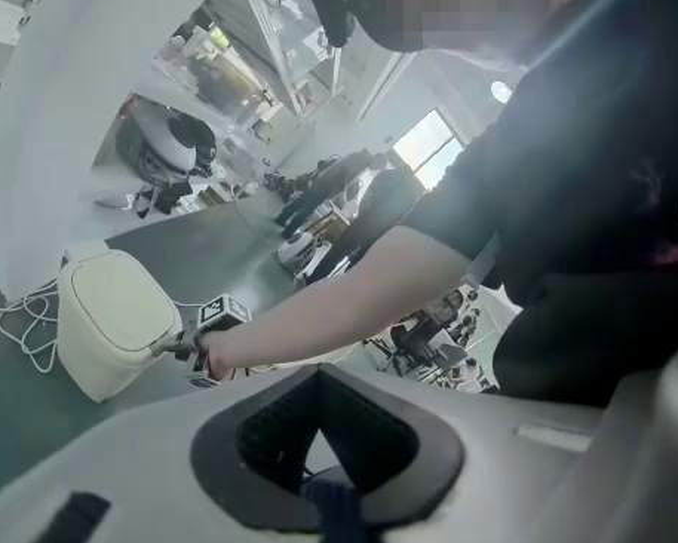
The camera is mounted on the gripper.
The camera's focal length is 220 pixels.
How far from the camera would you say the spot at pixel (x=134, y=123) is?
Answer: about 60.2 cm
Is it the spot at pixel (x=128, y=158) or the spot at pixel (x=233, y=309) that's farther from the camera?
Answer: the spot at pixel (x=128, y=158)
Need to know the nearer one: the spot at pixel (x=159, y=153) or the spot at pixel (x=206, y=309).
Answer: the spot at pixel (x=206, y=309)
